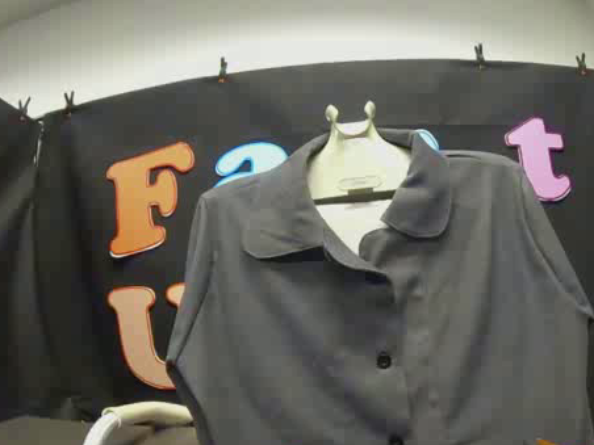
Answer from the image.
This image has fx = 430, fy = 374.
**Between the pale mannequin form @ (359, 162) and the grey button-up shirt @ (388, 380), how far is it?**
0.272 metres

**What's the straight distance from the point at (454, 402) over to the point at (117, 146)?**
1.267 metres

**How far are the point at (208, 15) and the point at (175, 106) from each other?**
0.638 metres

**Can you see whether the point at (431, 303) or the pale mannequin form @ (359, 162) is farther from the camera?**
The pale mannequin form @ (359, 162)

**How far is the grey button-up shirt @ (388, 380) from where the picture was taken?**
0.364 metres

**So how far away from us is the point at (117, 146) in this picture?**
1.274 metres

